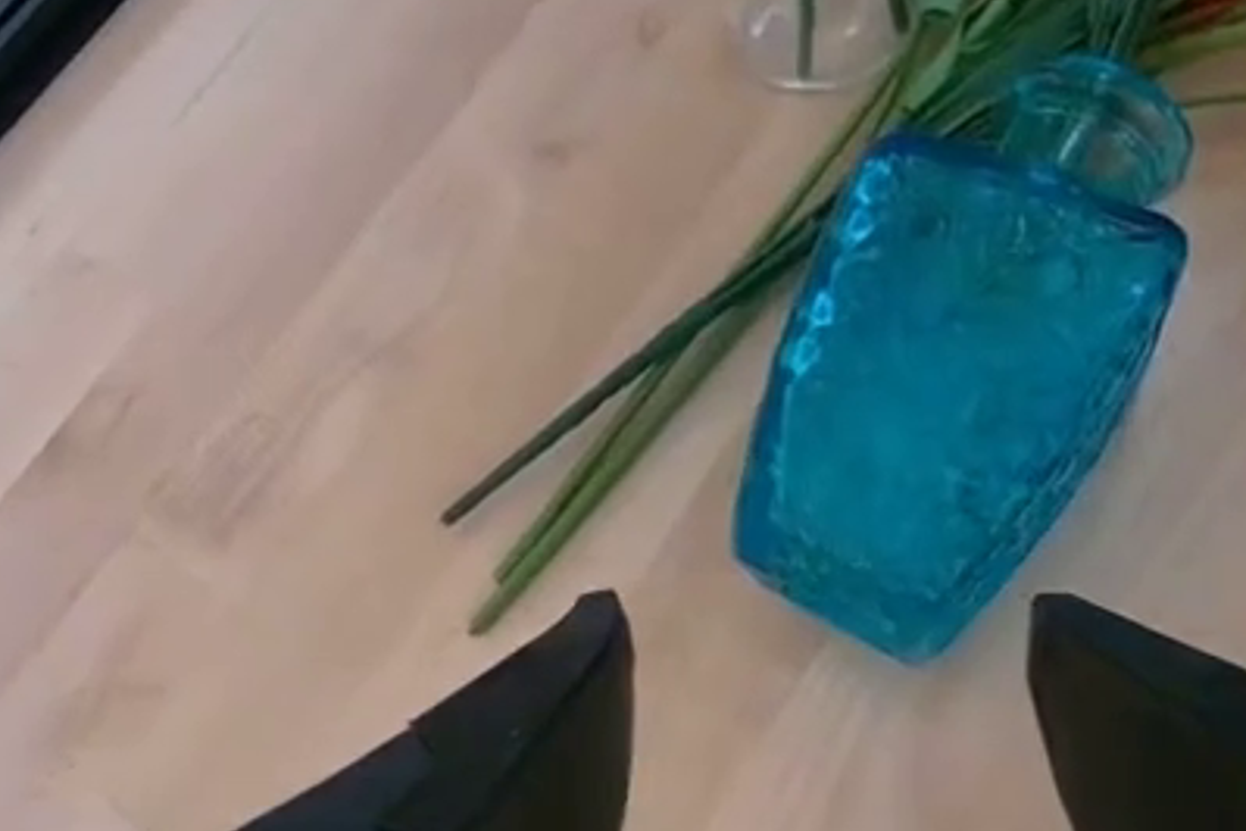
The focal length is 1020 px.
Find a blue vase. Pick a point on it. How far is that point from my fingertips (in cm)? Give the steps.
Where the fingertips would meet: at (826, 656), depth ≈ 11.0 cm
Blue vase: at (963, 354), depth ≈ 18.8 cm
Ahead = object depth - fingertip depth = 18.8 - 11.0 = 7.8 cm
Right of the fingertips ≈ 3.3 cm
Down from the fingertips ≈ -4.2 cm
Total distance = √(ahead² + right² + down²) = √(7.8² + 3.3² + (-4.2)²) = 9.5 cm
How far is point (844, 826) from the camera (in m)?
0.225
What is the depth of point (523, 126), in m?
0.315
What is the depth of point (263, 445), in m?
0.292
